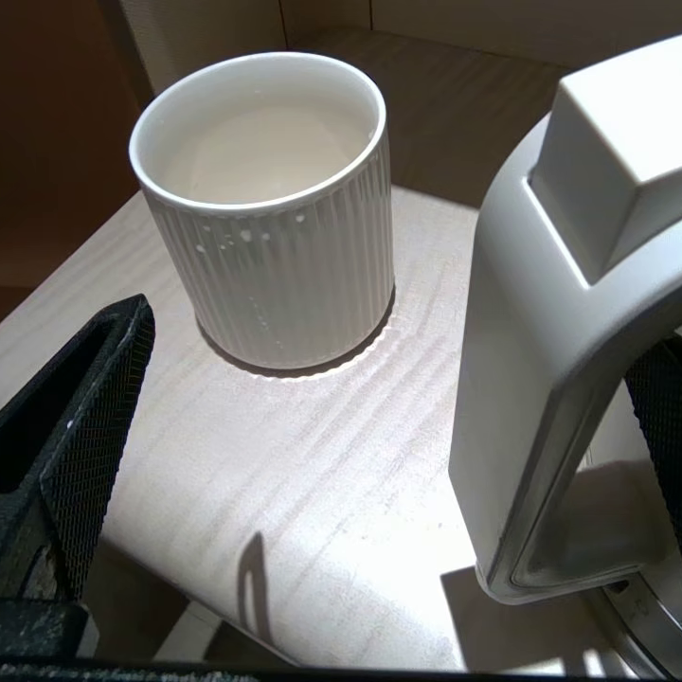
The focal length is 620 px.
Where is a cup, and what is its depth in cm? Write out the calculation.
Position in the image: (260, 143)
Edges: (227, 60), (350, 350)
Size in pixels = sqrt((350 - 227)^2 + (350 - 60)^2) = 315 px
Real size ≈ 13.6 cm
Depth = focal length * real size / size in pixels = 620 * 13.6 / 315 = 26.8 cm
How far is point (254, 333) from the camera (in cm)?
25.9
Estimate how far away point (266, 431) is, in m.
0.274
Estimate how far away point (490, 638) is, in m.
0.209
